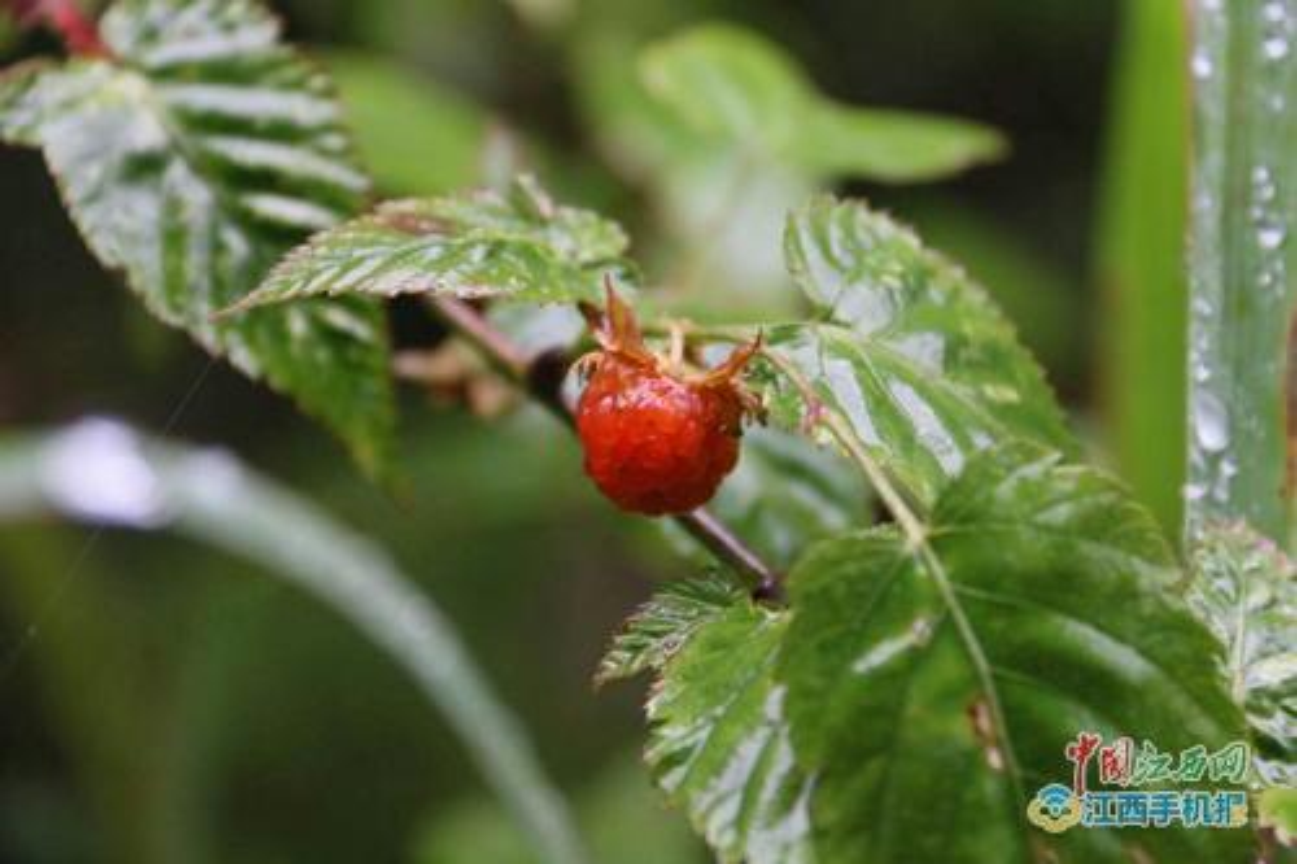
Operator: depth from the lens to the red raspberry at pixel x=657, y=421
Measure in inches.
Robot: Approx. 7.5 inches
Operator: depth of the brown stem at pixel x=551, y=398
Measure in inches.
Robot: Approx. 9.4 inches
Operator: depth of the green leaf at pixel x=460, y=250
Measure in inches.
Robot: Approx. 7.8 inches
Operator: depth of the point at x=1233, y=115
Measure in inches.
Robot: Approx. 10.2 inches
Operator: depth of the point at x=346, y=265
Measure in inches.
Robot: Approx. 7.6 inches
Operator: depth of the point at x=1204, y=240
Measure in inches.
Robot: Approx. 10.0 inches
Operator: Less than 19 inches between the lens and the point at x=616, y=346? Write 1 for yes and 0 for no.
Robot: 1
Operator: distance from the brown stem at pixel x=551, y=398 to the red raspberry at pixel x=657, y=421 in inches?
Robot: Approx. 1.9 inches
